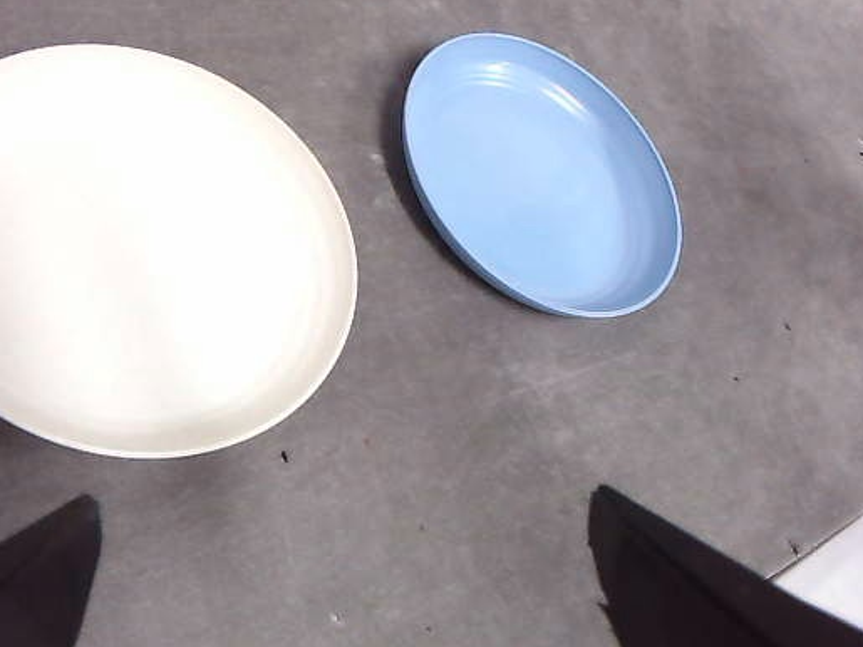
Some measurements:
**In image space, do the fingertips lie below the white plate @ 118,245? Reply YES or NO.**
YES

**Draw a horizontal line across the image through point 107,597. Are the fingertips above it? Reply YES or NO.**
YES

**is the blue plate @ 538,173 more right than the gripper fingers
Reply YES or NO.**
YES

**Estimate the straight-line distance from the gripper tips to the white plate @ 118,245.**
25.7cm

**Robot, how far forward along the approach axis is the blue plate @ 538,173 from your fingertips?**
38.7cm

